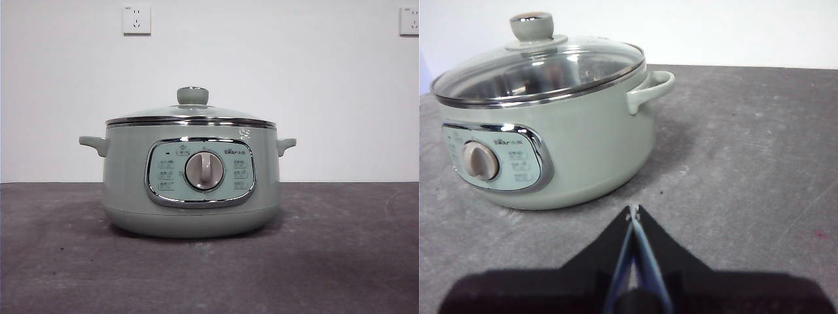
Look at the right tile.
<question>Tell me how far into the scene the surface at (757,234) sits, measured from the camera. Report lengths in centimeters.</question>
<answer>About 27.7 centimetres.</answer>
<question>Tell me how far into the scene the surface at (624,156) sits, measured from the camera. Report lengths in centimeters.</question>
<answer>About 31.8 centimetres.</answer>
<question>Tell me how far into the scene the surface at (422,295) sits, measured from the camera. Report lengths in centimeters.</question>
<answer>About 25.8 centimetres.</answer>
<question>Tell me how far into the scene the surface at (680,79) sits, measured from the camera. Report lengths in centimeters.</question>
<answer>About 68.8 centimetres.</answer>
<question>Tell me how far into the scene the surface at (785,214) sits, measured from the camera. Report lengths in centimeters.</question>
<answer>About 29.6 centimetres.</answer>
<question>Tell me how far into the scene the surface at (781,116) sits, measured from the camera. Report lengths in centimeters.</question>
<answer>About 47.8 centimetres.</answer>
